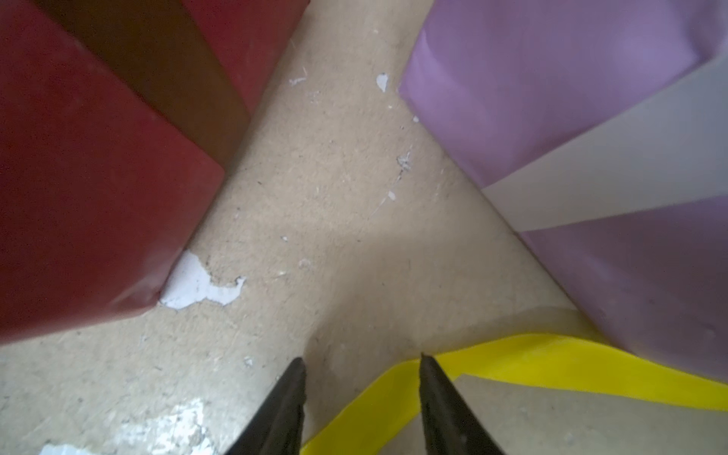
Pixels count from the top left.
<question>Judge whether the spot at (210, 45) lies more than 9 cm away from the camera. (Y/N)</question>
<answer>N</answer>
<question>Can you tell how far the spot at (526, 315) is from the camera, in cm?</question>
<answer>Roughly 11 cm.</answer>
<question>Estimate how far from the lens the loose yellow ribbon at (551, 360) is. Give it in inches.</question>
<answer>About 4 in.</answer>
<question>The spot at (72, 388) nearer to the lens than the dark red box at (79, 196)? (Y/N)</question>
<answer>N</answer>
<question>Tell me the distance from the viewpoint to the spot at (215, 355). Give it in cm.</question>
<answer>Approximately 10 cm.</answer>
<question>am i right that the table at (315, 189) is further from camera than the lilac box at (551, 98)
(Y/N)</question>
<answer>Y</answer>
